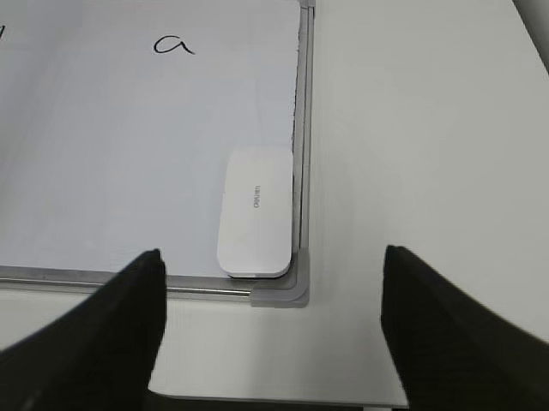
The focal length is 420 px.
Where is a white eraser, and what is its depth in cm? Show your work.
Pixel: (254, 244)
Endpoints: (221, 212), (291, 213)
Size in the image = sqrt((291 - 221)^2 + (213 - 212)^2) = 70 px
Actual size: about 6.2 cm
Distance = focal length * actual size / size in the image = 420 * 6.2 / 70 = 37.2 cm
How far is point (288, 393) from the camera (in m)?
0.317
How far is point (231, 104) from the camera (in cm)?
47.3
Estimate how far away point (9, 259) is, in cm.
37.8
